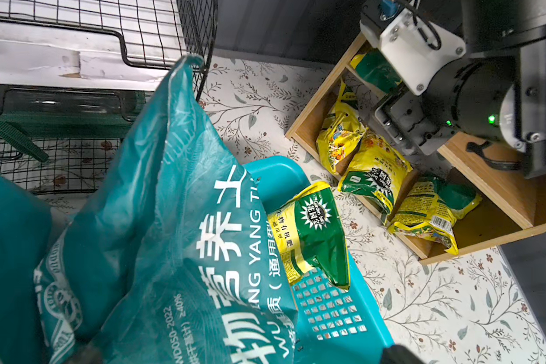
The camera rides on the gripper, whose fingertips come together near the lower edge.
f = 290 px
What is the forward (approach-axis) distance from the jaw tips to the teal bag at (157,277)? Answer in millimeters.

~63 millimeters.

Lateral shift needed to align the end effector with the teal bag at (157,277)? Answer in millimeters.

Left: 44 millimeters.

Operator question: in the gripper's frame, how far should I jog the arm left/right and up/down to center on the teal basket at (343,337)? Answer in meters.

Right: 0.127 meters, then down: 0.212 meters.

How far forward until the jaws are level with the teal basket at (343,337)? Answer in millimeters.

~177 millimeters.

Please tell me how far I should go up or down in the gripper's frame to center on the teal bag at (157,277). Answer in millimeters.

Down: 24 millimeters.

